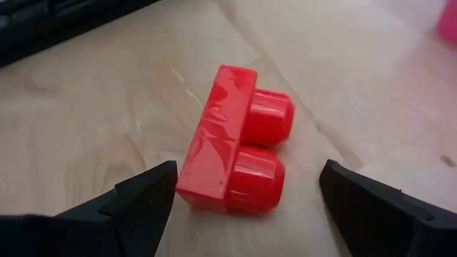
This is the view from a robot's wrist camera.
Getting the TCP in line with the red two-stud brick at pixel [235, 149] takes 0.8 centimeters left and 1.4 centimeters up.
